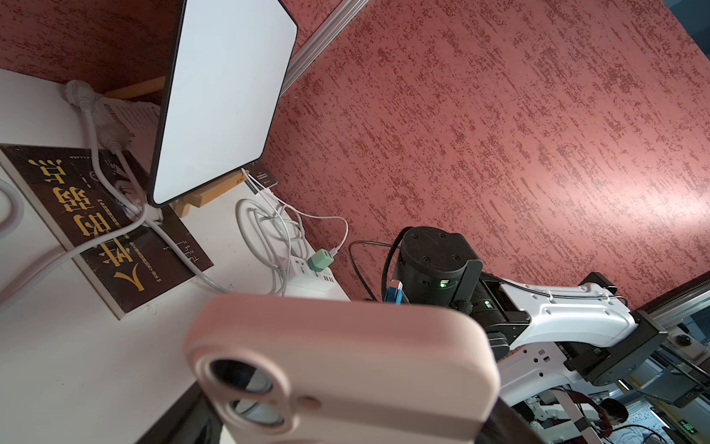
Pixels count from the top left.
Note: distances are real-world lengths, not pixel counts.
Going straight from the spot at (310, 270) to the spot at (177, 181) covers 33.2 cm.
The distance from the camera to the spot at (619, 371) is 38.1 cm.
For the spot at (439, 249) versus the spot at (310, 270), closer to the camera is the spot at (439, 249).
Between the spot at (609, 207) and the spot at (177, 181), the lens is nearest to the spot at (177, 181).
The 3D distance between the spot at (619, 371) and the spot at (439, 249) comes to 32.5 cm.
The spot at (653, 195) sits 68.7 cm from the camera.
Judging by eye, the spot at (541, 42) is 66.9 cm from the camera.
